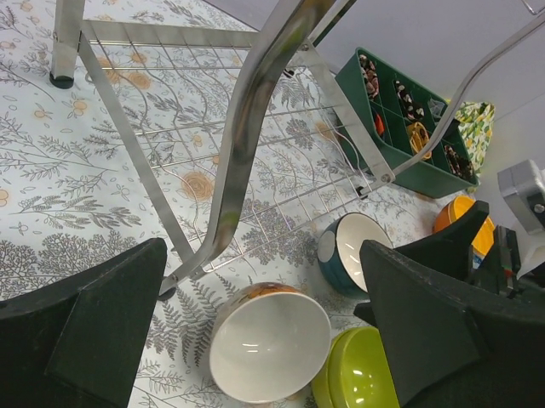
Along the tool axis, the teal bowl @ [341, 240] sits beyond the tool tip by 158 millimeters.
The camera's distance to the white bowl @ [269, 348] comes out to 333 millimeters.
Measured sideways from the fingers, the position of the white bowl @ [269, 348] is 5 millimeters right.
Compared with the jaws, the lime green bowl @ [358, 373] is off to the right.
Measured along the approach axis, the fingertips are short of the lime green bowl @ [358, 373] by 17 millimeters.
To line up with the teal bowl @ [341, 240], the gripper must shift right.
